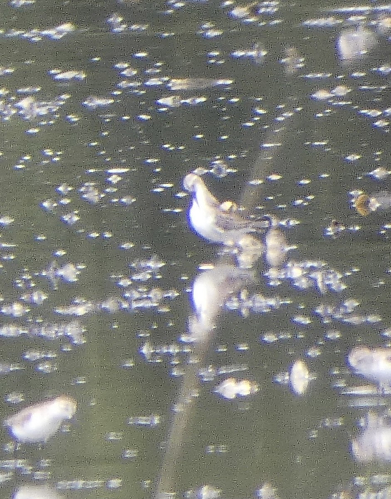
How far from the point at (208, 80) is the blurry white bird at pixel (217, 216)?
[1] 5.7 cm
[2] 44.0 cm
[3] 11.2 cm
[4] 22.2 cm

[4] 22.2 cm

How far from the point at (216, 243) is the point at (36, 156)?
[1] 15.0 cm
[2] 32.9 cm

[2] 32.9 cm

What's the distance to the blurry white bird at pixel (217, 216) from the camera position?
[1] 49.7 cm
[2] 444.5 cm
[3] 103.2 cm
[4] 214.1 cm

[3] 103.2 cm

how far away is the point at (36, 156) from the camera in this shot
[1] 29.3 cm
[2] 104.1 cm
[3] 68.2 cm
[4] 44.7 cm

[2] 104.1 cm

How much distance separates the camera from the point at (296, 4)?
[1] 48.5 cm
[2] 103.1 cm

[2] 103.1 cm

